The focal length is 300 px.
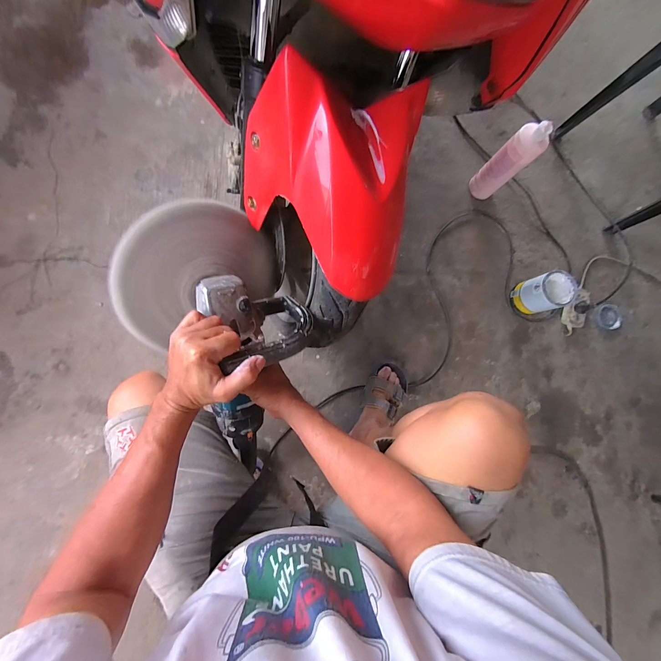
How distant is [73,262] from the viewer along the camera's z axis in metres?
0.767

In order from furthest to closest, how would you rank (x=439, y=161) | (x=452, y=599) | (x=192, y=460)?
(x=439, y=161) → (x=192, y=460) → (x=452, y=599)

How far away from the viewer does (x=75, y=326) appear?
754mm

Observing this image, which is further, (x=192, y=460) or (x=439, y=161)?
(x=439, y=161)

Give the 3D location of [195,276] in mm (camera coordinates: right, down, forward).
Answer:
(-206, -83, 460)

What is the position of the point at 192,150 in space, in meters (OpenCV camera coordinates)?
(-0.385, -0.502, 0.840)

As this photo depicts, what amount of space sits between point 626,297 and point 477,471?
40.95 inches

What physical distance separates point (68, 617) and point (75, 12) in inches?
54.04

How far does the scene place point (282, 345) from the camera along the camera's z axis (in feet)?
1.362

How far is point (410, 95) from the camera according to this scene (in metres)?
0.388

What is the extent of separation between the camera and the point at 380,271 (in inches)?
18.19

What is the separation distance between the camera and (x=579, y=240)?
37.31 inches

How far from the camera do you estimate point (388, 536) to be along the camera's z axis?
1.139 ft

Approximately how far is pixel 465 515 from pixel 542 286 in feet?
2.171

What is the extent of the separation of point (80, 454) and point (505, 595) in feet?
2.893

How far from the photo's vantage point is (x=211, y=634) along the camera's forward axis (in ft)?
0.796

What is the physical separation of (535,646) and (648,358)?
1117 millimetres

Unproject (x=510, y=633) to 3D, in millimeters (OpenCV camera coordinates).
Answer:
(119, 201, 200)

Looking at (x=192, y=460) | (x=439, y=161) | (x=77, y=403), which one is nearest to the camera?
(x=192, y=460)

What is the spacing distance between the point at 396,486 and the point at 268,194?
0.420 m

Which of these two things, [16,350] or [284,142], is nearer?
[284,142]

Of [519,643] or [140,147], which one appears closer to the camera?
[519,643]

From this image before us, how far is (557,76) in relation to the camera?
1074 mm
